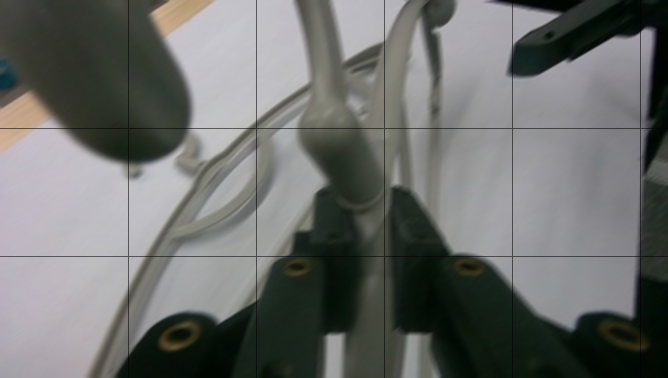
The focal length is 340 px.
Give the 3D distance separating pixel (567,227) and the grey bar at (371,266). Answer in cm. About 23.3 cm apart.
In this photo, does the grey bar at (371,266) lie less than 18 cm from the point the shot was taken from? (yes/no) Yes
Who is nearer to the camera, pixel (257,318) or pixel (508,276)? Closer: pixel (257,318)
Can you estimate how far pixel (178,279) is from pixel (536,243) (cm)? The distance is about 25.5 cm.
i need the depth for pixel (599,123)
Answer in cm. Roughly 30.8 cm from the viewpoint.
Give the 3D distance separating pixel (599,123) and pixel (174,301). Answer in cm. roughly 38.2 cm
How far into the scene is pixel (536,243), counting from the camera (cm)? Roughly 24.5 cm.
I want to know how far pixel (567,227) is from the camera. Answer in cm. The depth is 25.0 cm.
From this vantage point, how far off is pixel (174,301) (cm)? It's about 22.8 cm away.
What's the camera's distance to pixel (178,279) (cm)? I'd say 23.7 cm.
